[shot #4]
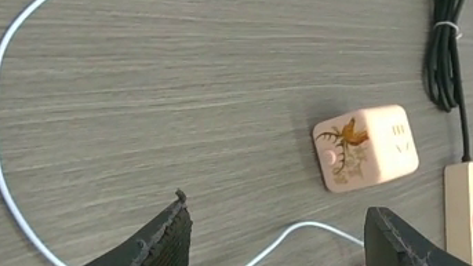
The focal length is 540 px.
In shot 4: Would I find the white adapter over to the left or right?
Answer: right
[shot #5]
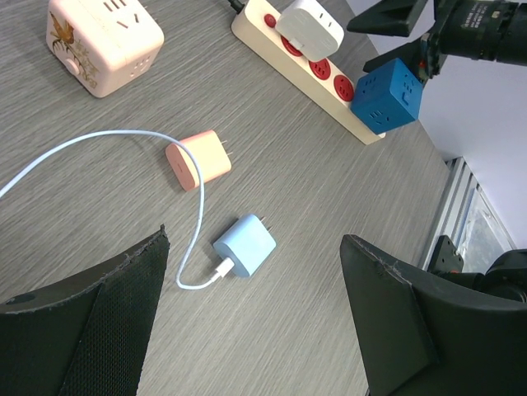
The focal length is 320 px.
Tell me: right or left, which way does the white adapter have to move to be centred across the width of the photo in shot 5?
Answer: right
